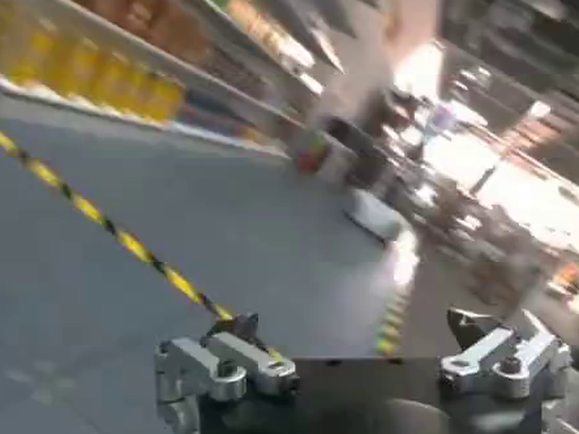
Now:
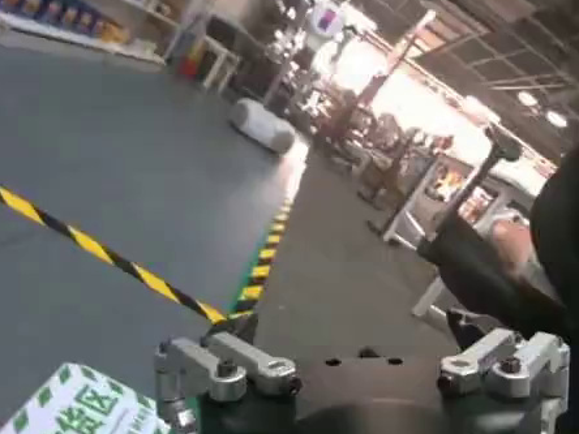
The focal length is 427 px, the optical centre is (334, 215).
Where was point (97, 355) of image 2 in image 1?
out of view
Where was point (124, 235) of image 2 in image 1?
[265, 319]
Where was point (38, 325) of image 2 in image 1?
hidden
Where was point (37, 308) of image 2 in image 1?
hidden
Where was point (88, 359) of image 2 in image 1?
out of view
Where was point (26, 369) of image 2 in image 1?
out of view
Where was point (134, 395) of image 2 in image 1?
out of view
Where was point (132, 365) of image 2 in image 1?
out of view
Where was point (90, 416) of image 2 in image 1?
out of view
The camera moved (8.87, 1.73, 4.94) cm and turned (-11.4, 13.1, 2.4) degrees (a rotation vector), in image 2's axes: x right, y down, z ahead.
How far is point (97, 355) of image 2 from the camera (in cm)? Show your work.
In image 1: out of view, so can't triangulate
Estimated depth: about 68.8 cm
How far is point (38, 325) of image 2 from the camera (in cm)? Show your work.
In image 1: hidden, so can't triangulate
Estimated depth: about 67.4 cm
